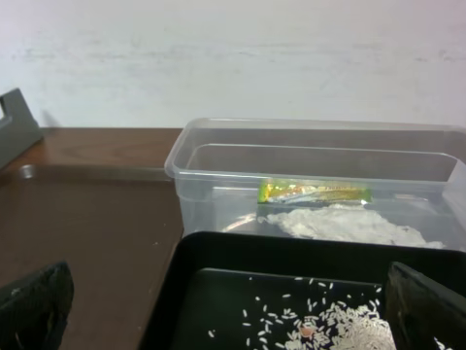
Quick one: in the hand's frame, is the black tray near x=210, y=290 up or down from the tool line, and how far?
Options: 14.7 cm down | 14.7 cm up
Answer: 14.7 cm down
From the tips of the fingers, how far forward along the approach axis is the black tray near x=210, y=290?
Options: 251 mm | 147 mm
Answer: 147 mm
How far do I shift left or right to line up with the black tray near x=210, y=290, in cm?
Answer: 1.3 cm to the left
